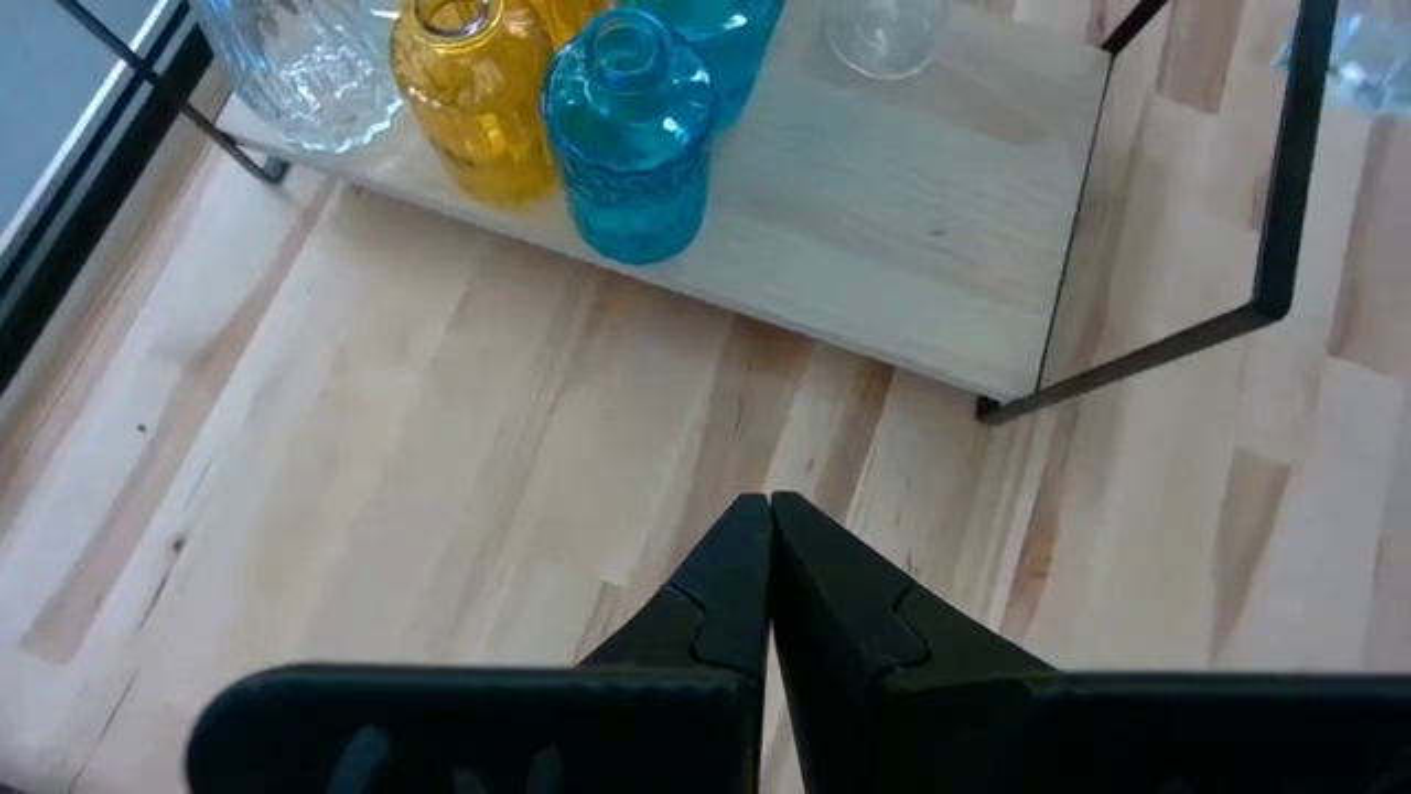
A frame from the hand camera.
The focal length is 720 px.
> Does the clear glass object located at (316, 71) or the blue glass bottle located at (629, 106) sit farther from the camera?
the clear glass object
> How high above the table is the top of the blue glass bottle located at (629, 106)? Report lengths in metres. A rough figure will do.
0.15 meters
